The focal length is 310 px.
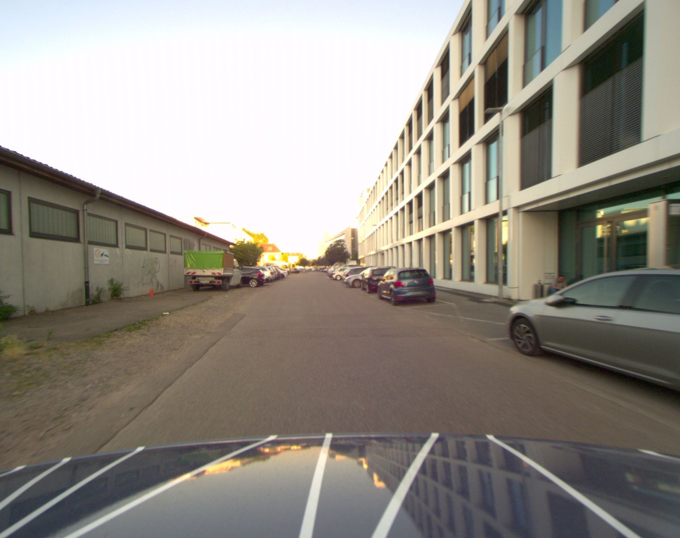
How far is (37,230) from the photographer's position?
8.07 m

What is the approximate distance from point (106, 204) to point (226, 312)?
5855 mm

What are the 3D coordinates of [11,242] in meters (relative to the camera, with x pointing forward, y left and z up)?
(7.24, 7.87, 0.62)

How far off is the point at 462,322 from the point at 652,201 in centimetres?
632

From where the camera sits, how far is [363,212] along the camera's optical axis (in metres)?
67.5

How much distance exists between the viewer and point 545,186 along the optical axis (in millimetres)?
9851

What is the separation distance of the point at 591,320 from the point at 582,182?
19.8ft

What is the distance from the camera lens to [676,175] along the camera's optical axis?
6584 mm

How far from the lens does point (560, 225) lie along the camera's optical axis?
37.1 feet

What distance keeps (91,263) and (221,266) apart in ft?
20.7

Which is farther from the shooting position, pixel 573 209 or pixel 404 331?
pixel 573 209

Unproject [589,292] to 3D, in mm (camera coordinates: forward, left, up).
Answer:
(4305, -3326, -321)

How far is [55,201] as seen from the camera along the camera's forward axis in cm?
868

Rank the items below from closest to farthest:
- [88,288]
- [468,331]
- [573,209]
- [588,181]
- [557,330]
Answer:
[557,330] < [468,331] < [588,181] < [88,288] < [573,209]

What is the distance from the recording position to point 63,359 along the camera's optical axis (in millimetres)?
4693

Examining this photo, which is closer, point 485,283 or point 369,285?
point 485,283

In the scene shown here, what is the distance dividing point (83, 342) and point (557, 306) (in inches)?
315

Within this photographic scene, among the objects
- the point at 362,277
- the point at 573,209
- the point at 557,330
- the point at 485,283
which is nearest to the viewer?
the point at 557,330

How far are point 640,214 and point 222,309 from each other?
12.9 metres

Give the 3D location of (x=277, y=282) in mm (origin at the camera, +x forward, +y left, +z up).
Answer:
(29802, 6070, -1317)

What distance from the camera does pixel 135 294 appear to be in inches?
506

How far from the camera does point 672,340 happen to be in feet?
10.6

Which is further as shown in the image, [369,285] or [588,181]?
[369,285]
